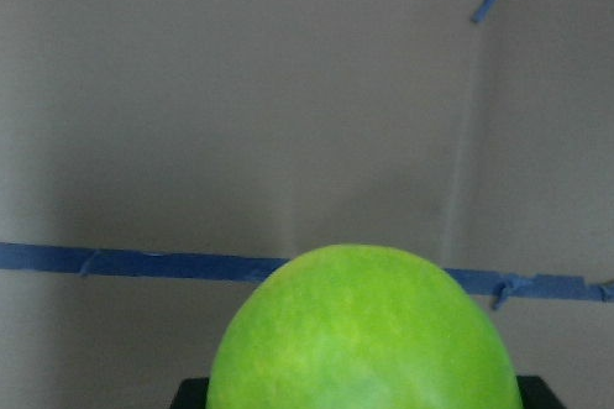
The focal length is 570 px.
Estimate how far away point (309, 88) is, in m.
0.210
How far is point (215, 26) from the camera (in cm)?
20.4
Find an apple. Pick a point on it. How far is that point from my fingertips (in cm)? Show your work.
Where the fingertips would meet: pixel (359, 396), depth ≈ 16.0 cm
Apple: pixel (362, 373), depth ≈ 13.0 cm
Ahead = object depth − fingertip depth = 13.0 − 16.0 = -3.0 cm
Right of the fingertips ≈ -0.2 cm
Down from the fingertips ≈ -1.6 cm
Straight-line distance = √(ahead² + right² + down²) = √((-3.0)² + (-0.2)² + (-1.6)²) = 3.4 cm
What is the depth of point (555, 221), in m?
0.227
